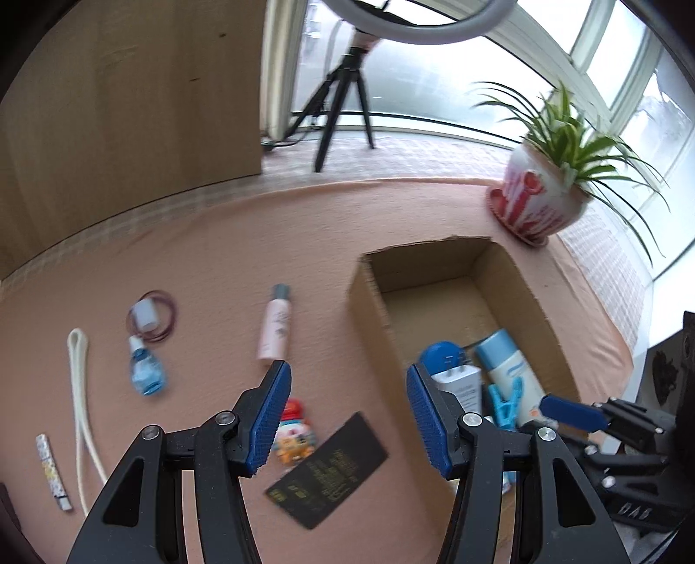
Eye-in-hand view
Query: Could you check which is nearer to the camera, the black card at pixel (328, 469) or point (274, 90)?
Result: black card at pixel (328, 469)
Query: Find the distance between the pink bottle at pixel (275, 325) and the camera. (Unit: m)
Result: 0.221
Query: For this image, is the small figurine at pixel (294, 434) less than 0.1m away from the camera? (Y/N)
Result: N
